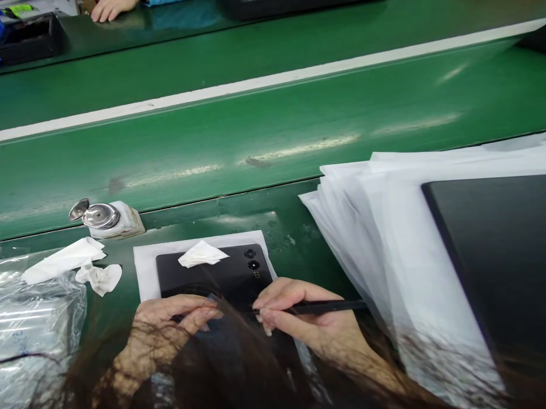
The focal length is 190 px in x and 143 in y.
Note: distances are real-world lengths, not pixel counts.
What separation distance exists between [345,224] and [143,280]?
0.961 ft

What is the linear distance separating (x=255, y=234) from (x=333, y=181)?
142mm

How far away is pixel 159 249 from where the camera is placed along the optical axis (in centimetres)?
24.1

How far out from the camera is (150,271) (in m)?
0.228

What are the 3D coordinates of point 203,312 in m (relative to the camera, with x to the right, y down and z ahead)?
(-0.070, 0.161, 0.203)

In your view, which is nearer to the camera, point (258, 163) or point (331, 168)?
point (331, 168)

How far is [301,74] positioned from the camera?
492 mm

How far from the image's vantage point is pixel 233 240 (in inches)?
11.52

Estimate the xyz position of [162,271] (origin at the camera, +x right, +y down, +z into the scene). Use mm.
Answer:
(-142, 129, 233)

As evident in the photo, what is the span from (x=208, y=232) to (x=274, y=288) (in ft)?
0.406

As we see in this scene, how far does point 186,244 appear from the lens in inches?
10.19

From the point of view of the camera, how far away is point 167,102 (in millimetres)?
354

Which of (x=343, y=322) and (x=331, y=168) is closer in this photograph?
(x=343, y=322)

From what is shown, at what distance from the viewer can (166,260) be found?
9.45 inches

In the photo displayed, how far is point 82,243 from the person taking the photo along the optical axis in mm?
198

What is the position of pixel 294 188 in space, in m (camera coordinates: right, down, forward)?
(0.030, -0.036, 0.363)

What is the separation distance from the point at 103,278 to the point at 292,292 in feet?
0.787

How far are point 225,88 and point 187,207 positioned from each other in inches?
14.66

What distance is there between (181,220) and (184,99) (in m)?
0.360

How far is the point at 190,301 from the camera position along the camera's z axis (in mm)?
198
